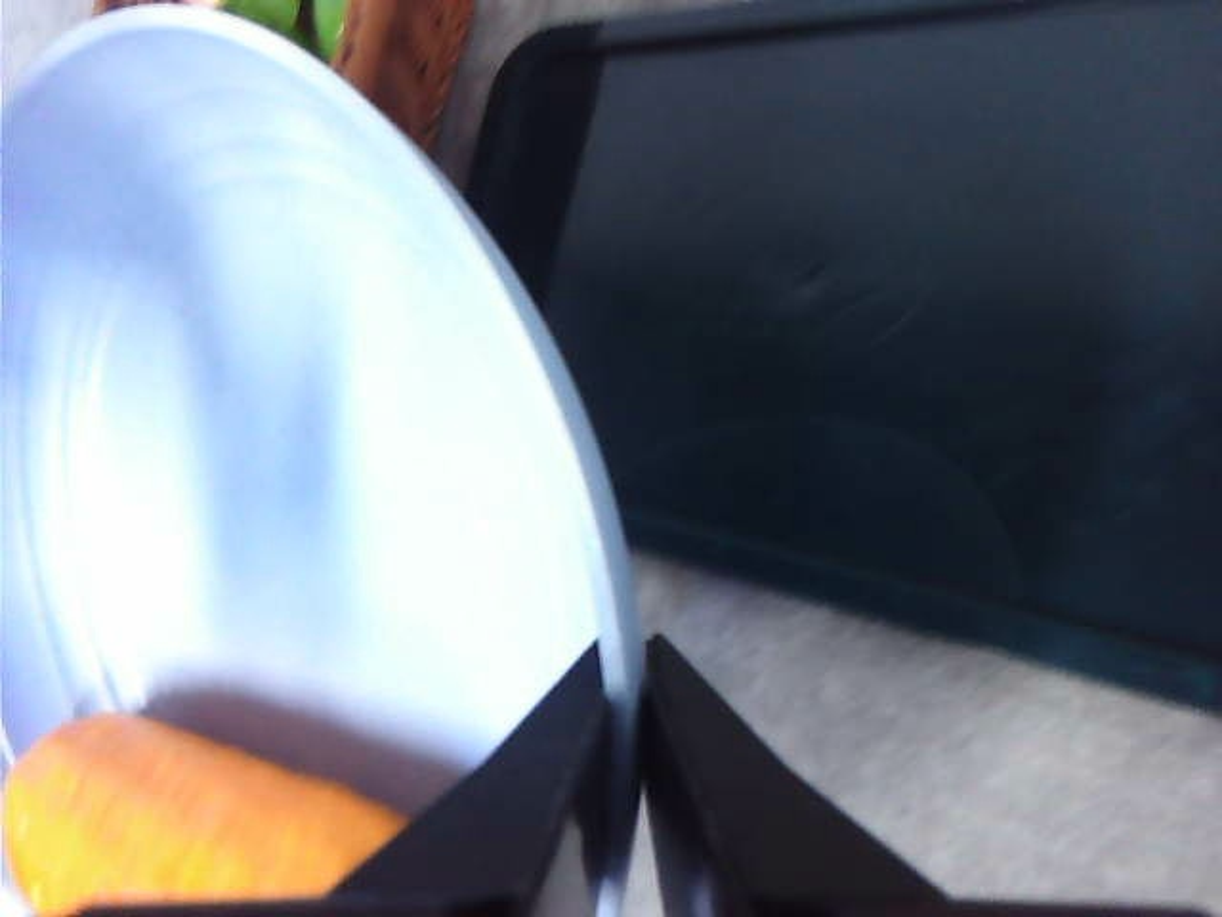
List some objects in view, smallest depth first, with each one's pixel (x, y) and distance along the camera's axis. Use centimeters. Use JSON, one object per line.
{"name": "orange carrot", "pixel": [115, 809], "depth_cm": 15.0}
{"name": "black tray", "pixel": [909, 312], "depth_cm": 21.3}
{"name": "brown wicker basket", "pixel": [401, 54], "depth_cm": 28.9}

